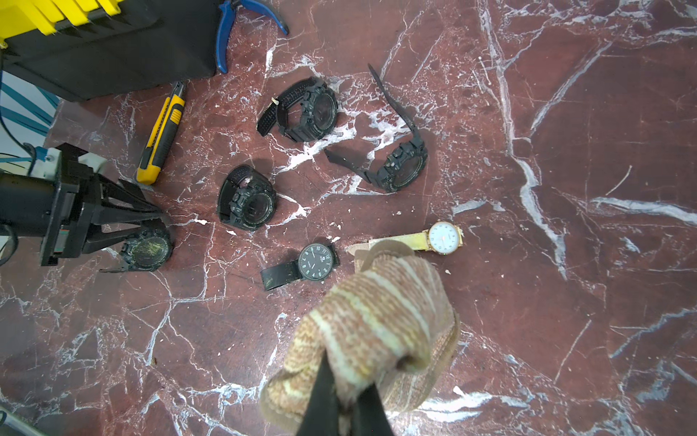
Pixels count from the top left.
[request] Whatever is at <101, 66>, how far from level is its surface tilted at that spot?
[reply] 84 deg
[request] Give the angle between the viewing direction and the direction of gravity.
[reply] 17 deg
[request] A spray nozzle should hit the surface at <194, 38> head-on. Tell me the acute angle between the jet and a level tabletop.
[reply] 4 deg
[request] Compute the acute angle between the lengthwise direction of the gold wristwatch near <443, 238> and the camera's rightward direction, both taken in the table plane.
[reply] 1 deg
